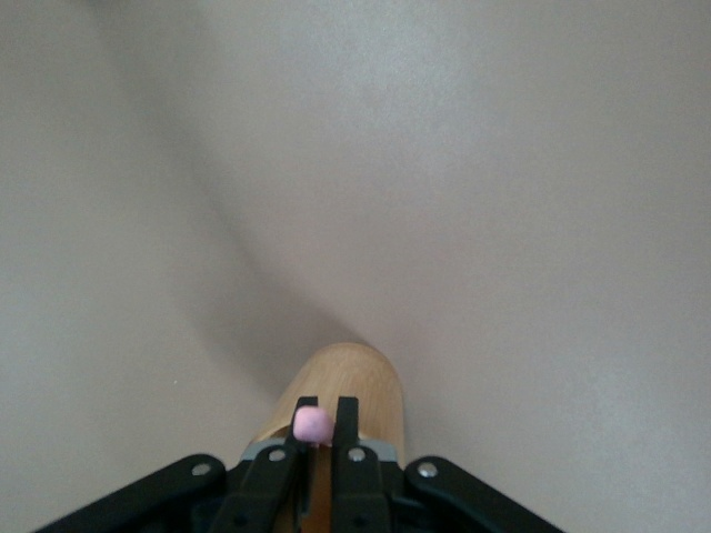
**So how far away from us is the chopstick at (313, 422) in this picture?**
138 mm from the camera.

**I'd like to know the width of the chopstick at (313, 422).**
I'd put it at 13 mm.

